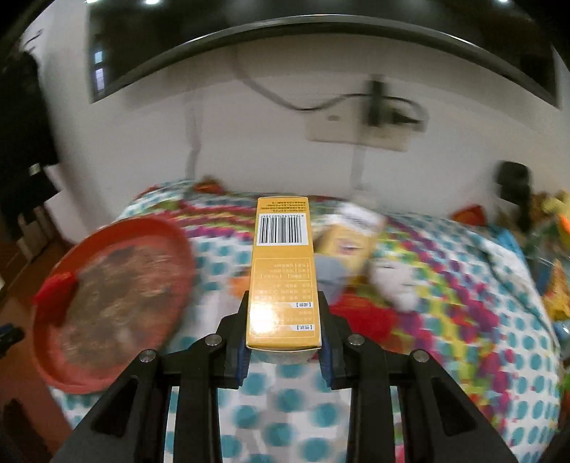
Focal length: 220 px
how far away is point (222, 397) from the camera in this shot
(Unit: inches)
6.0 inches.

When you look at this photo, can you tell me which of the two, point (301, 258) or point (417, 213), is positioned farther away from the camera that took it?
Point (417, 213).

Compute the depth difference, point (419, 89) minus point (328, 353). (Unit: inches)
7.2 inches.

